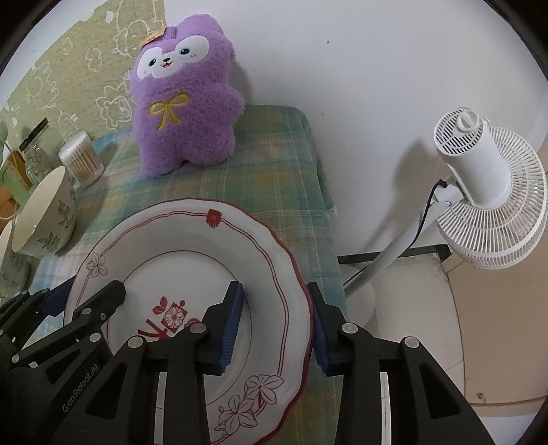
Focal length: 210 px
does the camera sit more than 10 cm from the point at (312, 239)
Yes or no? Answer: Yes
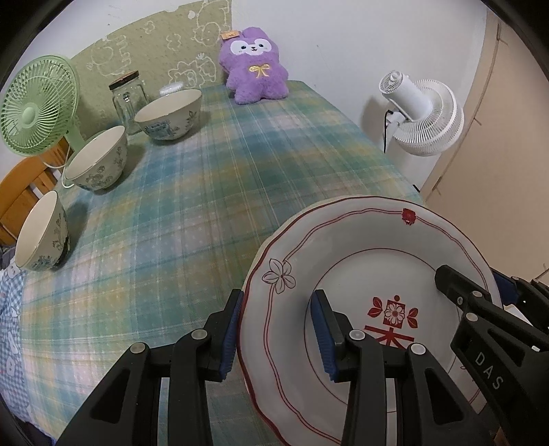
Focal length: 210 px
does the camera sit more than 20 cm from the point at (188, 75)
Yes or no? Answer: Yes
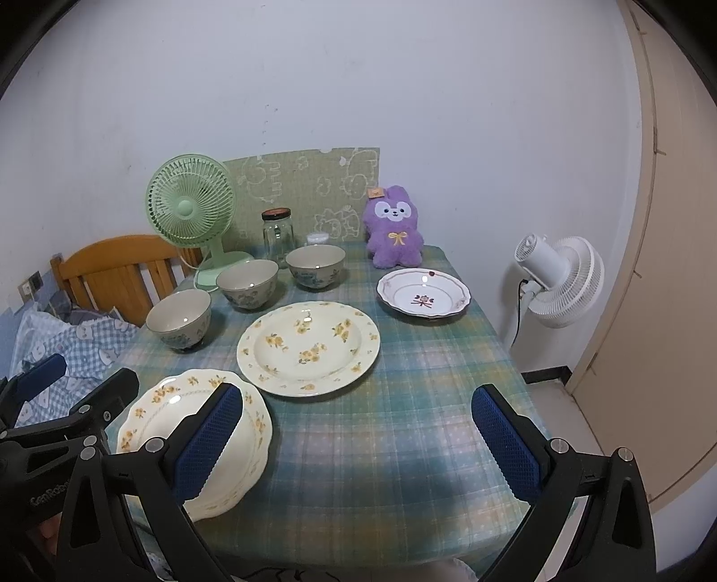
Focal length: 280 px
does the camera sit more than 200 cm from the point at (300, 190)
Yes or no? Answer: No
